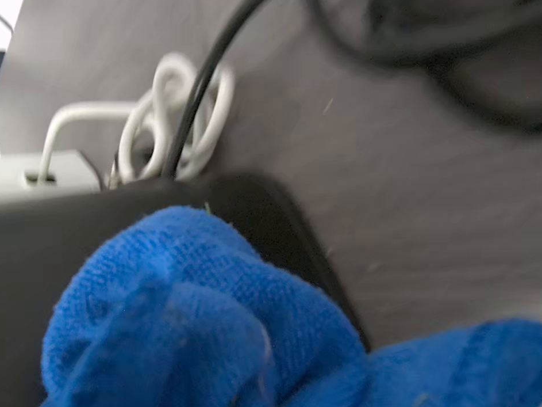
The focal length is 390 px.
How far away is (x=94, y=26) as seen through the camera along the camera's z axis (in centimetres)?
32.8

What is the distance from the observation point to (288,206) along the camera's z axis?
17.7 centimetres

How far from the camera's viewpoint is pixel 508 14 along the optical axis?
0.098 meters

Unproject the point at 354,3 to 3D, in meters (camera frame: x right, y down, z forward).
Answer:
(0.030, -0.068, 0.157)

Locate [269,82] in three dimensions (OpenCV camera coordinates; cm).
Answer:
(-0.2, -5.2, 19.0)

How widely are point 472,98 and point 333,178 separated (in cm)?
5.6

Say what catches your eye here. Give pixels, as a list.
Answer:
- bunched blue cloth [232,403]
- looped white cord [167,112]

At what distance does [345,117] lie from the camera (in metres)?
0.163

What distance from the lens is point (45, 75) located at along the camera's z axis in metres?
0.444

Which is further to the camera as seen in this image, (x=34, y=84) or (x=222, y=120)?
(x=34, y=84)

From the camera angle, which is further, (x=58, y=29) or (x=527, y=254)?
(x=58, y=29)

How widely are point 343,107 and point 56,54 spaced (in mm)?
373

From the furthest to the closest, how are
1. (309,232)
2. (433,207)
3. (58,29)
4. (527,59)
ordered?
(58,29)
(309,232)
(433,207)
(527,59)

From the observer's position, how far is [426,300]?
0.145 metres

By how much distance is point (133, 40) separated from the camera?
28.0 centimetres

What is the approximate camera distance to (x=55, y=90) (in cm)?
42.3

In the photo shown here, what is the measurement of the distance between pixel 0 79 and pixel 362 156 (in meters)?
0.703
